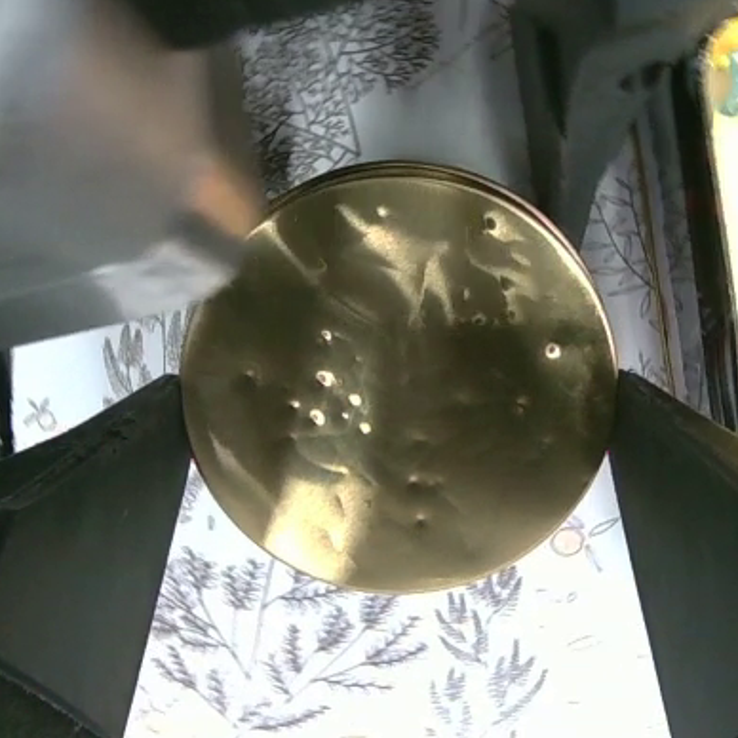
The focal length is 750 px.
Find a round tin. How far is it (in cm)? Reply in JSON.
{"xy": [398, 373], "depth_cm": 13.8}
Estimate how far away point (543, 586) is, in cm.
22.1
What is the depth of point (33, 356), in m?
0.217
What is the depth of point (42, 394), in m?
0.219
